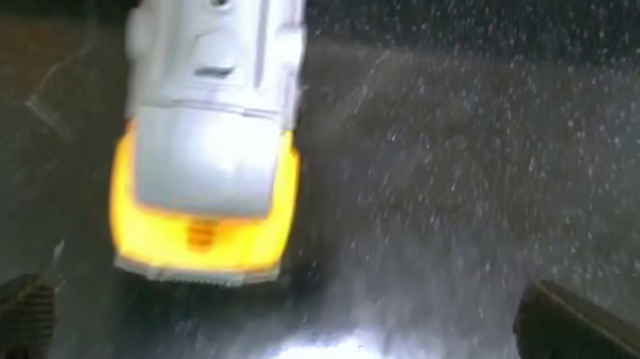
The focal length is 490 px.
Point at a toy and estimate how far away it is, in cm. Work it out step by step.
Location: (202, 192)
Edge pixels: (129, 94), (296, 111)
Size in the image = √((296 - 129)² + (111 - 94)²) = 168 px
Actual size ≈ 4.7 cm
Depth = focal length × actual size / size in the image = 490 × 4.7 / 168 = 13.7 cm
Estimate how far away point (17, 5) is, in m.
0.201
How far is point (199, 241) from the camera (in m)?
0.145
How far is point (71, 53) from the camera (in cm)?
19.9
